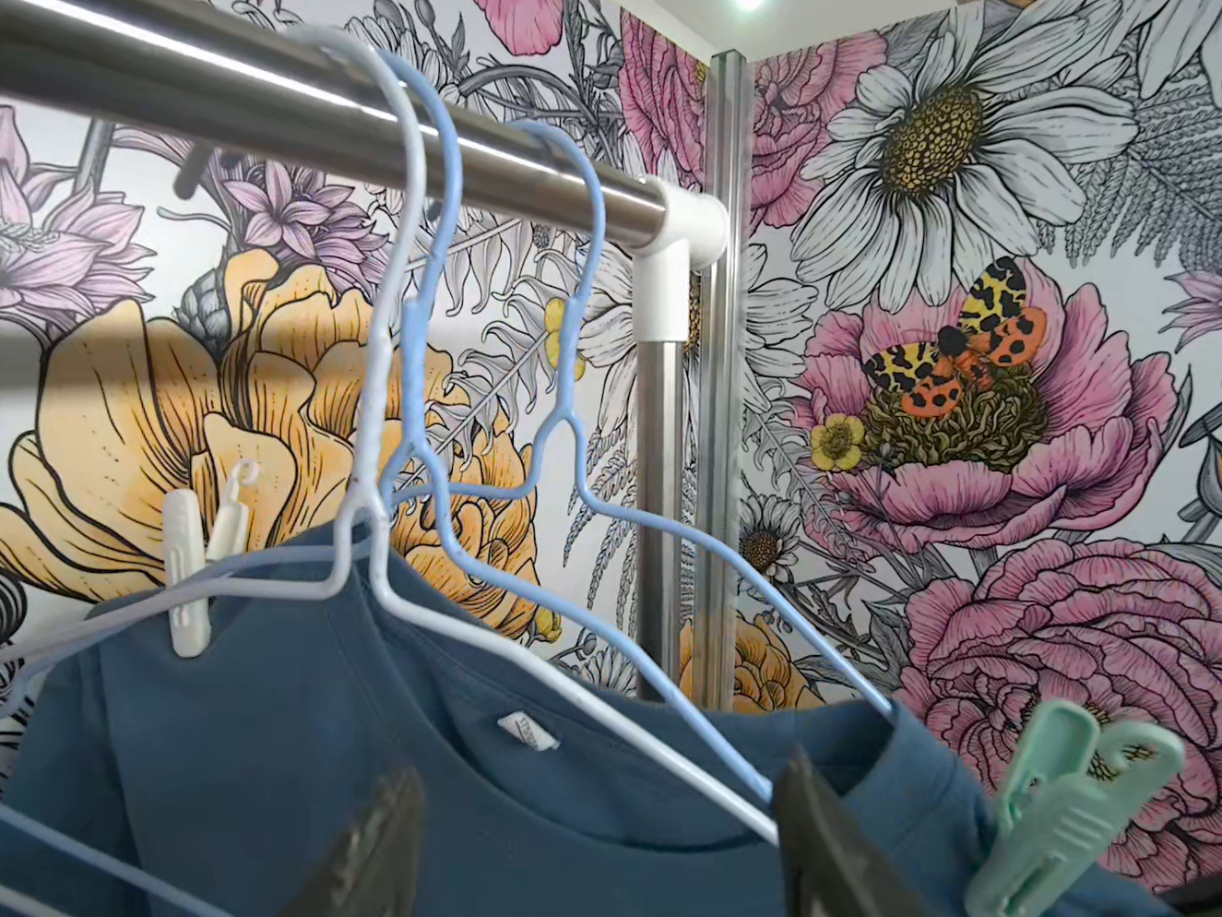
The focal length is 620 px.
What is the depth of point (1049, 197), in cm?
54.1
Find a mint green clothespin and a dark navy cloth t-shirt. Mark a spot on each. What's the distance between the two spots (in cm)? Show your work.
Mint green clothespin: at (1063, 814), depth ≈ 13.9 cm
Dark navy cloth t-shirt: at (639, 852), depth ≈ 19.1 cm
Gap across the image ≈ 10.1 cm
Depth gap = 19.1 - 13.9 = 5.2 cm
Straight-line distance = √(gap across the image² + depth gap²) = √(10.1² + 5.2²) = 11.4 cm
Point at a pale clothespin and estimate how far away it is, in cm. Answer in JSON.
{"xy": [233, 514], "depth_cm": 33.2}
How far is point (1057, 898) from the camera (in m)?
0.142
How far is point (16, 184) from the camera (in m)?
0.259
